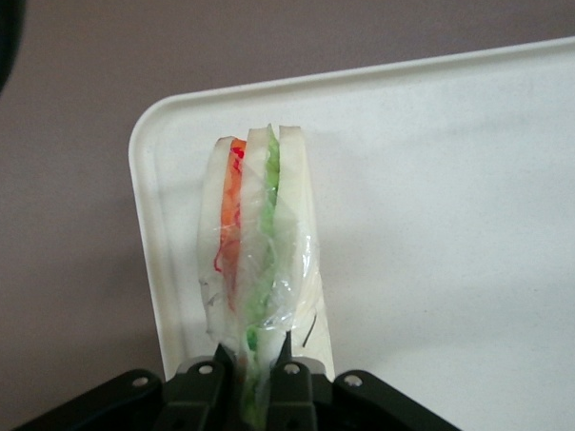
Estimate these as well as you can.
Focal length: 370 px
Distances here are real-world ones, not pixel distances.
Going straight from pixel (50,166) to pixel (467,204) covers 26 centimeters.
From the viewpoint of this photo, pixel (50,166) is 23 centimeters away.
Of the pair pixel (465,389) and pixel (237,424), the one farther out is pixel (465,389).
The z-distance from the camera to pixel (11,230) is 24 centimeters.
Judging by eye, pixel (141,214) is 22 centimeters from the camera.
